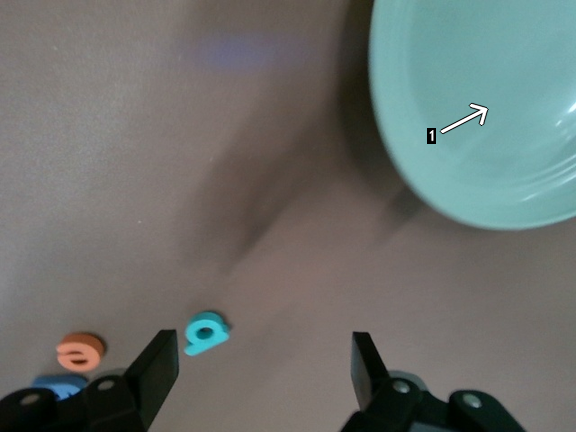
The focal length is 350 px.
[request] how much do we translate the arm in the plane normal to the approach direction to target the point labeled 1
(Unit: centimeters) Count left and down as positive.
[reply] -11.7, -11.5
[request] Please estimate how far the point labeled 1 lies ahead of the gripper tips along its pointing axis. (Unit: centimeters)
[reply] 3.6
